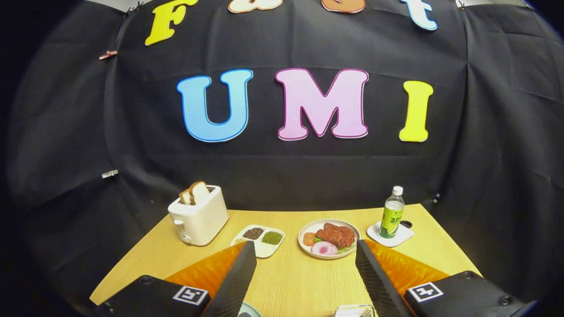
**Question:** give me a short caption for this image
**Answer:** A robot gripper reaches over a table set with food and a toaster.

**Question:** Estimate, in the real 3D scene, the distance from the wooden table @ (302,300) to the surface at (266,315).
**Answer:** approximately 9.9cm

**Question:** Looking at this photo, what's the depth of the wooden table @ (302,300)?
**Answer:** approximately 37.9cm

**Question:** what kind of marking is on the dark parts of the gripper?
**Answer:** black and white square tags

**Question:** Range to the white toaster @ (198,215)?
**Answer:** approximately 60.4cm

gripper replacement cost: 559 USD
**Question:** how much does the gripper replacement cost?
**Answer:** The gripper replacement costs 559 USD.

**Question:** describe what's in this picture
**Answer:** A gripper's view of a light wooden table with a toaster holding bread, a divided dish, a plate of food and a bottle, in front of a black cloth with colorful letters.

